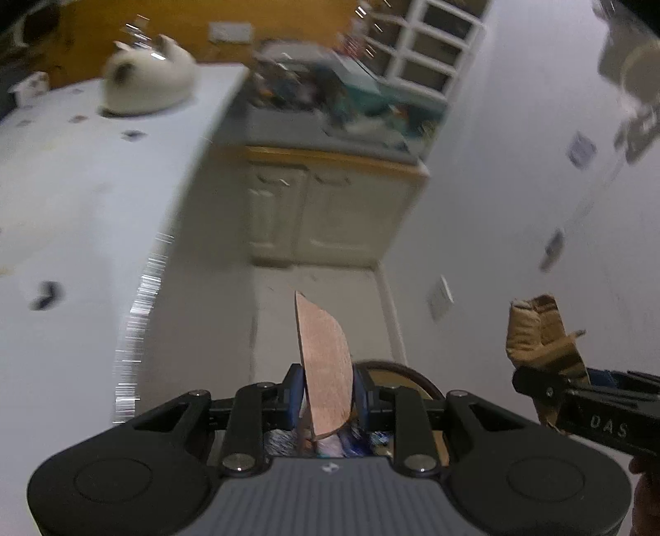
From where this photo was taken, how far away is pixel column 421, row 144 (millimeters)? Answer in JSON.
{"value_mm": 828}

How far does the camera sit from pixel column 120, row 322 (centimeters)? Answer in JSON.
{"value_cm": 16.2}

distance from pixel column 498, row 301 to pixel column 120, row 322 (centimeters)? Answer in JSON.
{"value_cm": 64.4}

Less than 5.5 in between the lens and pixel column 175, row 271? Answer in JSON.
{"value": false}

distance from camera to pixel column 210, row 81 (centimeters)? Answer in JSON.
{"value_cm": 44.7}

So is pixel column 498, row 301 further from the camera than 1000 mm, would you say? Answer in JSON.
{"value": false}

